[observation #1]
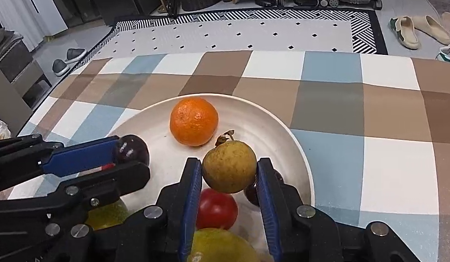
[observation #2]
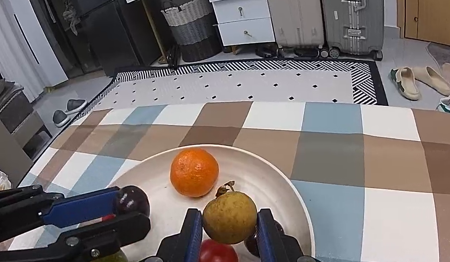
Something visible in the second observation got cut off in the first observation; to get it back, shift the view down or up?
Up

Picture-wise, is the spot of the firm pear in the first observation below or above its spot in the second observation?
Above

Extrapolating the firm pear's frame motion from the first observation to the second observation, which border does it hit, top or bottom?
Bottom

